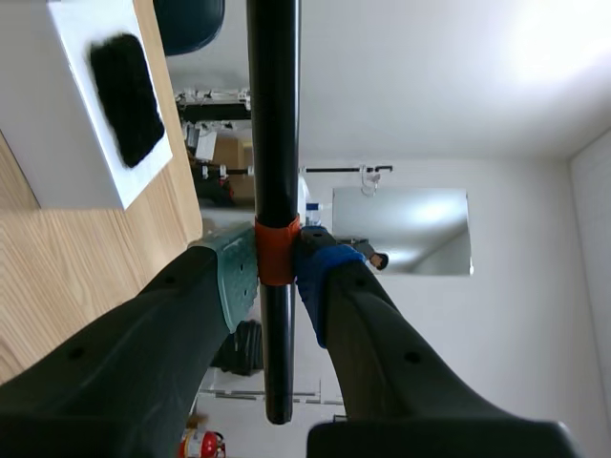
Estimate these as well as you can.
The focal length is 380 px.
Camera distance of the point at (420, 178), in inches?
102.2 in
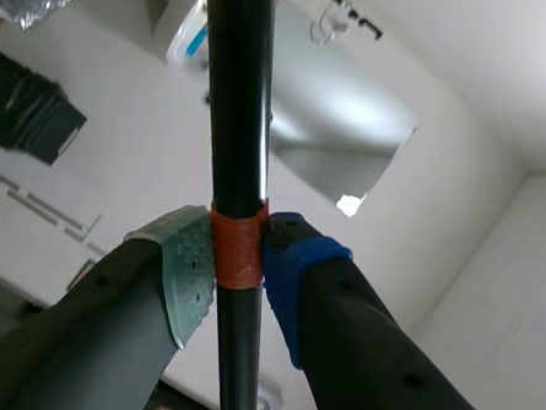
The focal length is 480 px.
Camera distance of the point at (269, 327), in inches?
93.6 in
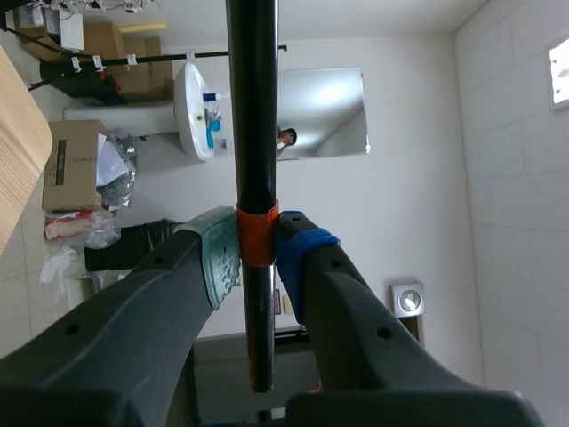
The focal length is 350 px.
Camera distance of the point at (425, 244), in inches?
97.7 in
